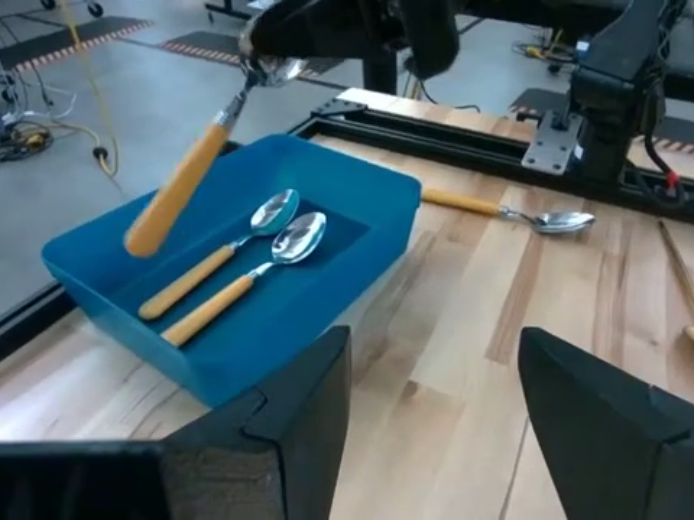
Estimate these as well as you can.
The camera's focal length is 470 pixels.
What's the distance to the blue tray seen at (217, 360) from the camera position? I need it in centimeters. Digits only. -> 27.5
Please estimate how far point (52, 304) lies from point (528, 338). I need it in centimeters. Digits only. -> 39.5
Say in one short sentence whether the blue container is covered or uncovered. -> The blue container is uncovered.
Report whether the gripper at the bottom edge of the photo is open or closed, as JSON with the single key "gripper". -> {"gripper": "open"}
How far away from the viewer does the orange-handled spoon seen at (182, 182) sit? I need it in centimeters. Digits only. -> 29.8
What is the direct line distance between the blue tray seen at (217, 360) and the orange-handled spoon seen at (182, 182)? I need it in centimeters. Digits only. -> 11.0
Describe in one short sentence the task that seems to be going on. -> Robot arms seem to be gathering spoons into a blue tray.
